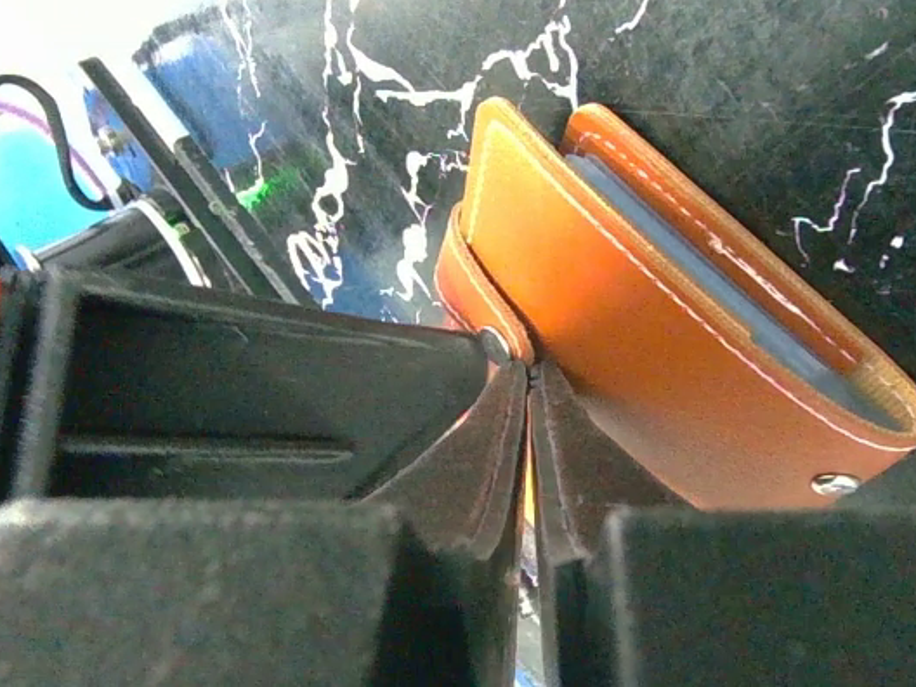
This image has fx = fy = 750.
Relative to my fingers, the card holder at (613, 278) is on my right.
